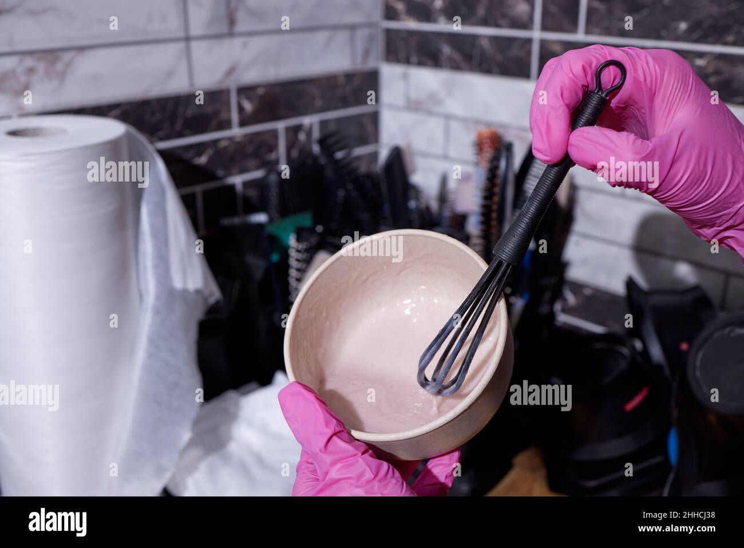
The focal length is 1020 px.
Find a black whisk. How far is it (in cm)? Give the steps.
Pixel: (506, 259)
Endpoints: (428, 390), (619, 62)
Span in pixels = √((619 − 428)² + (390 − 62)²) = 380 px
True span ≈ 20.4 cm
Distance from the camera = focal length × true span / span in pixels = 1020 × 20.4 / 380 = 54.8 cm
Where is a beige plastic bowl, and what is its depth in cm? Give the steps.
Pixel: (367, 299)
Endpoints: (324, 263), (487, 421)
Span in pixels = √((487 − 324)² + (421 − 263)²) = 227 px
True span ≈ 13.3 cm
Distance from the camera = focal length × true span / span in pixels = 1020 × 13.3 / 227 = 59.8 cm
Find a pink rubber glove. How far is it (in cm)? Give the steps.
Pixel: (350, 456)
Endpoints: (282, 412), (446, 493)
Span in pixels = √((446 − 282)² + (493 − 412)²) = 183 px
True span ≈ 10.2 cm
Distance from the camera = focal length × true span / span in pixels = 1020 × 10.2 / 183 = 56.9 cm
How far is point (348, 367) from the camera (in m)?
0.612
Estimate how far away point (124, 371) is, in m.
0.794
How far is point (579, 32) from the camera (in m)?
0.937
